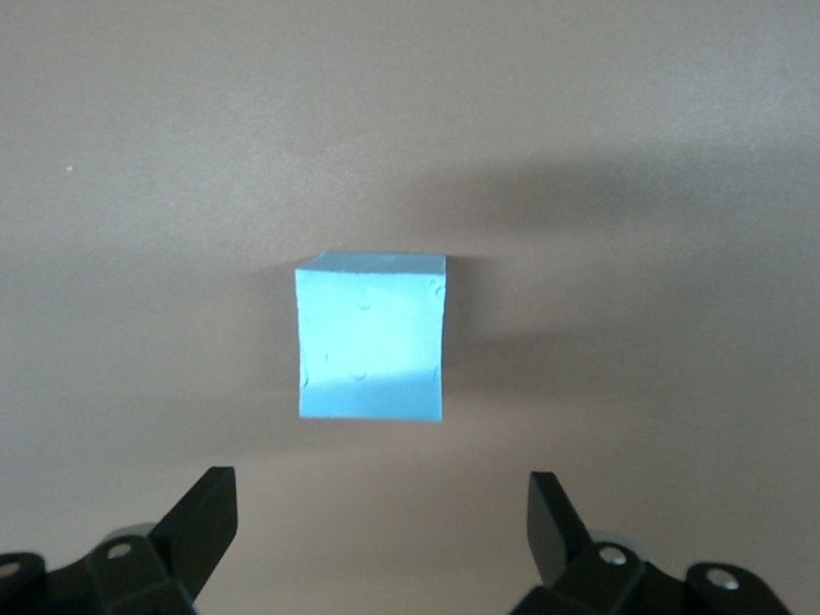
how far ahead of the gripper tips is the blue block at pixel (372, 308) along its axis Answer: 0.9 inches
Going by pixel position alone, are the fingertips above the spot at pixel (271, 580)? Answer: yes
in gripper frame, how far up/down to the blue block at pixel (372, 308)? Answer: 2.5 inches up
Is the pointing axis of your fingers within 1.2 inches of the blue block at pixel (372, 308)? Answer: no
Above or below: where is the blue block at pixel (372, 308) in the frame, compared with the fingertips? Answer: above
